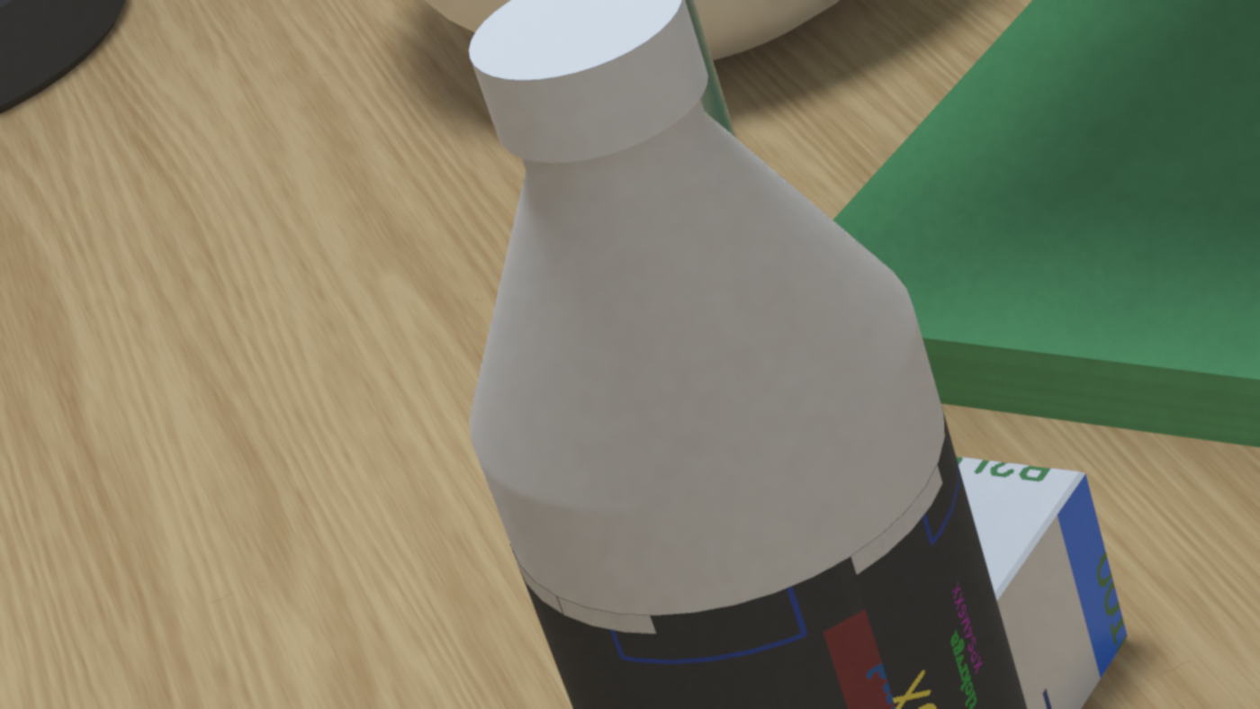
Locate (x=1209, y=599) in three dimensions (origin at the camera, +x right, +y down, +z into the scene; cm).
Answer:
(10.8, 4.6, 58.6)

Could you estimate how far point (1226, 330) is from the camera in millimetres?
626

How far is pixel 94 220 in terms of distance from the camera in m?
0.850

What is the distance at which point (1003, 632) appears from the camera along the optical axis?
1.564ft

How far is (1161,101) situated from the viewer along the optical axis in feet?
2.322

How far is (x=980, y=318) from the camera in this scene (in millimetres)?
655

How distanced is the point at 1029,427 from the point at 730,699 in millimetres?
217

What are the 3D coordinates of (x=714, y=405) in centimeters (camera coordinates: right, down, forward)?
(1.1, 0.7, 42.4)

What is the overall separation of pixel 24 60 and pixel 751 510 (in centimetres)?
54.1

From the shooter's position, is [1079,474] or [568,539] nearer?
[568,539]

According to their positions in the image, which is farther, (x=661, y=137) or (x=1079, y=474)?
(x=1079, y=474)

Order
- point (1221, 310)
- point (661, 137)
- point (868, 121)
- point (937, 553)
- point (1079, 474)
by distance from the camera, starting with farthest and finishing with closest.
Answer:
point (868, 121) → point (1221, 310) → point (1079, 474) → point (937, 553) → point (661, 137)

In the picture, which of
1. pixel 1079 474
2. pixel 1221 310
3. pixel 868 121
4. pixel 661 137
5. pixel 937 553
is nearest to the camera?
pixel 661 137

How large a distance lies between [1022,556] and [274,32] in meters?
0.430

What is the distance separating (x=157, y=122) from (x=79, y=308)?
0.317 feet

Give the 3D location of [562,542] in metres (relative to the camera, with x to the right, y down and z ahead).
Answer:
(-0.009, 0.026, 0.438)

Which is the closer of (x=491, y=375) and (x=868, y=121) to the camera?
(x=491, y=375)

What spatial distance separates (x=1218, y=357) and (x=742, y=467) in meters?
0.219

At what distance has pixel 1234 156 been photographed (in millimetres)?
680

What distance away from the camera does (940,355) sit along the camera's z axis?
2.151 feet

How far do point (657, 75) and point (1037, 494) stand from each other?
0.172 metres

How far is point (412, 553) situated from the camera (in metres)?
0.674

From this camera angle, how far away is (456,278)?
2.518 ft
